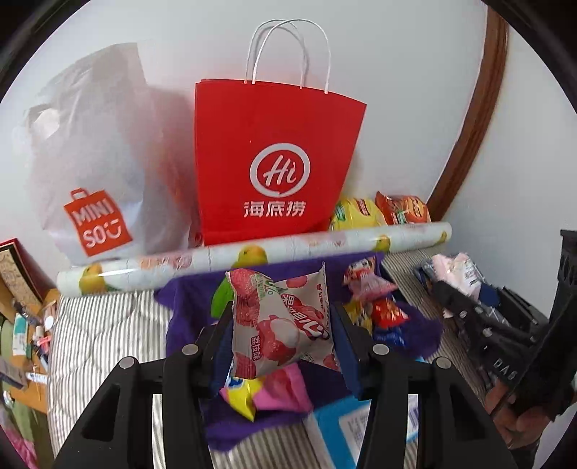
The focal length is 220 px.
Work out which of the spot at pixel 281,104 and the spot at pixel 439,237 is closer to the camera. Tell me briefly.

The spot at pixel 281,104, by the look of it.

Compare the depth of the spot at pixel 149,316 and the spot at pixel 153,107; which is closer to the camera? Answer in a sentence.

The closer one is the spot at pixel 153,107.

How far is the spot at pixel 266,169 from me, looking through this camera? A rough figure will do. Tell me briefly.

0.28 metres or so.

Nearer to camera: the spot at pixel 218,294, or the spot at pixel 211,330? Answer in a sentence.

The spot at pixel 211,330 is closer.

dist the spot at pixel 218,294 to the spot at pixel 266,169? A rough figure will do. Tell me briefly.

Around 0.17 metres.

